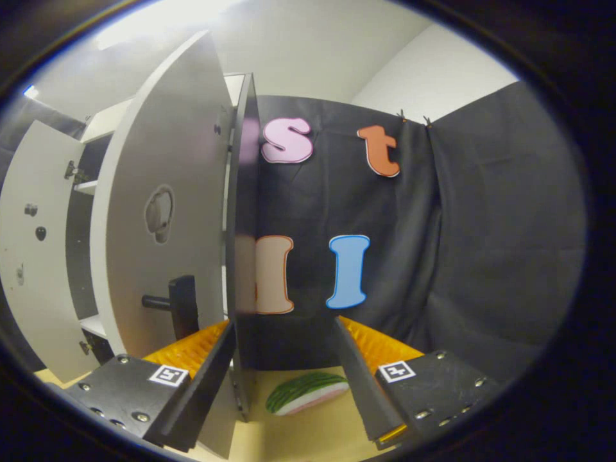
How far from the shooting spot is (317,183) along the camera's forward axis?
725mm

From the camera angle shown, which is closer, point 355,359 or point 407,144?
point 355,359

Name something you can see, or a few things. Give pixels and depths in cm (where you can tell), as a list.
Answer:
- table [312, 436]
- watermelon slice [307, 391]: 47.3 cm

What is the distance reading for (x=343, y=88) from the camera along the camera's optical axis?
1.618 m

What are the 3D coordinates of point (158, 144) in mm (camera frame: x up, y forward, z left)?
(81, 119, 117)

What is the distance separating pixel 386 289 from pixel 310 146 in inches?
27.23

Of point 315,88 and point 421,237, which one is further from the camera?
point 315,88

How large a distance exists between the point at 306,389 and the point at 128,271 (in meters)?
0.695

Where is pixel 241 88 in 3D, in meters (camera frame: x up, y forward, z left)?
(0.378, 0.349, 0.137)

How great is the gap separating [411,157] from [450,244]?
0.457 metres

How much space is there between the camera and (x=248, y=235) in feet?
1.542

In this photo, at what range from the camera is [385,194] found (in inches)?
30.43

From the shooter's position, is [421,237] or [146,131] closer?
[146,131]

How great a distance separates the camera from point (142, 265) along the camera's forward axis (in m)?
0.108

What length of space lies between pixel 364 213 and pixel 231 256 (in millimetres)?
563

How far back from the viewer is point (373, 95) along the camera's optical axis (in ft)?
4.539

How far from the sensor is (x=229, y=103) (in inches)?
11.97

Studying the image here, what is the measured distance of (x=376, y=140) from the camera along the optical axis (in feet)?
2.556
